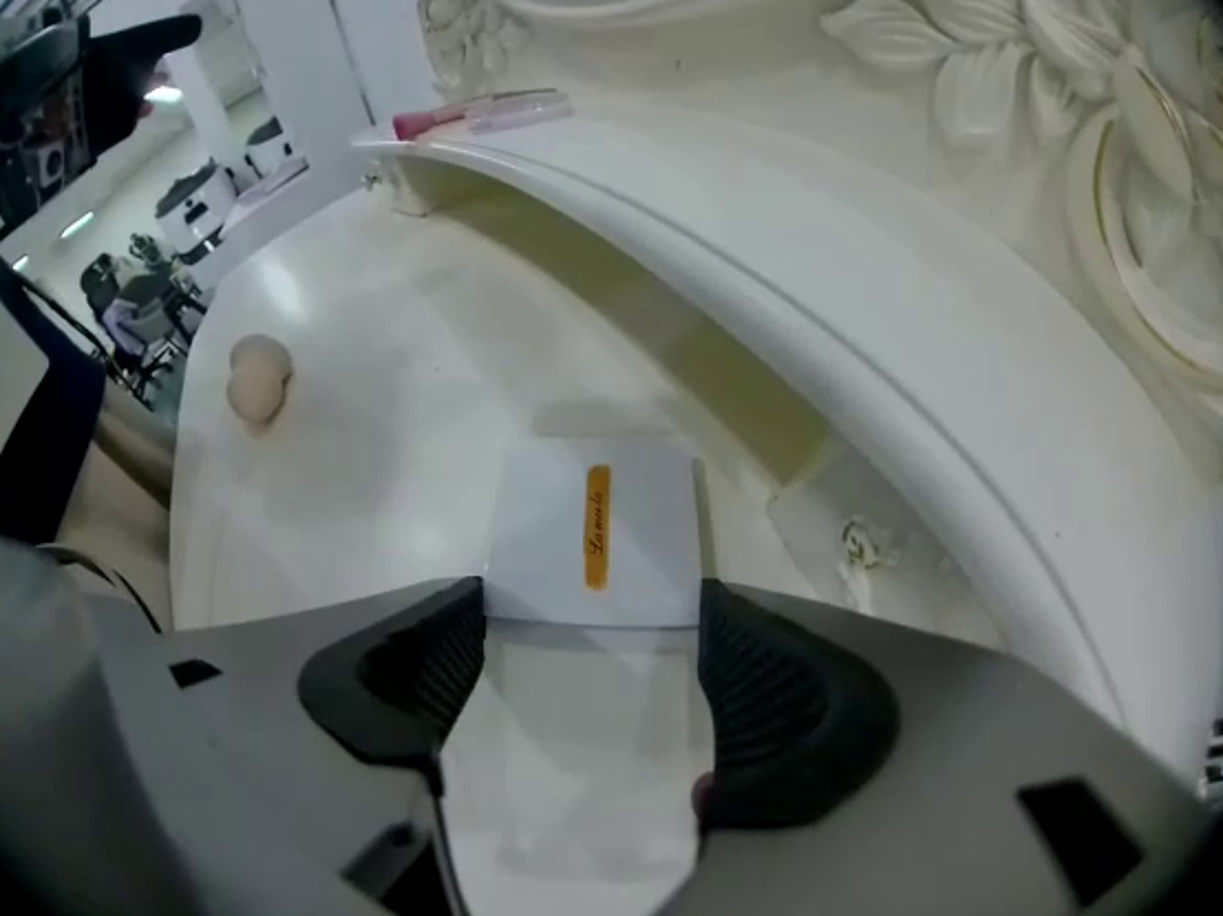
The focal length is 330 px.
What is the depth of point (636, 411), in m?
0.149
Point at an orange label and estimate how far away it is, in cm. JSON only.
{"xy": [597, 533], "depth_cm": 10.4}
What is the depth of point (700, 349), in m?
0.165
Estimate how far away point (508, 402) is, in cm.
15.7
